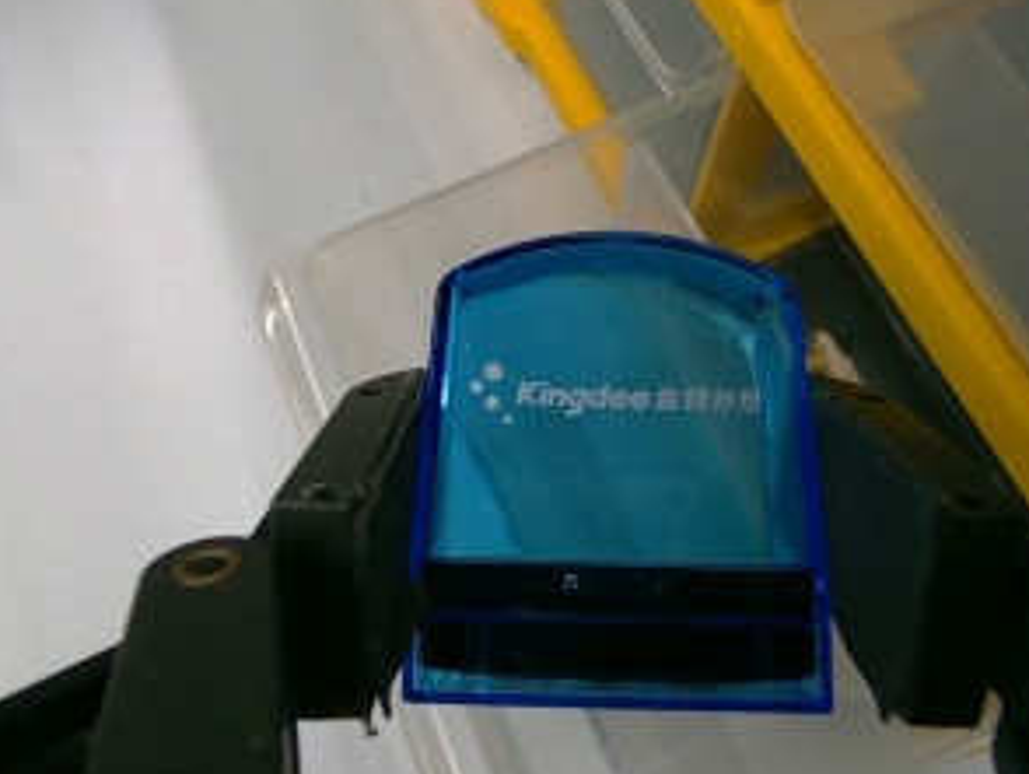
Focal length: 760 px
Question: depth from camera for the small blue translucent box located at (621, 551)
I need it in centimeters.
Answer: The distance from the camera to the small blue translucent box located at (621, 551) is 8.0 centimeters.

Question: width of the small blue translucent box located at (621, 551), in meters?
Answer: The real-world width of the small blue translucent box located at (621, 551) is close to 0.043 meters.

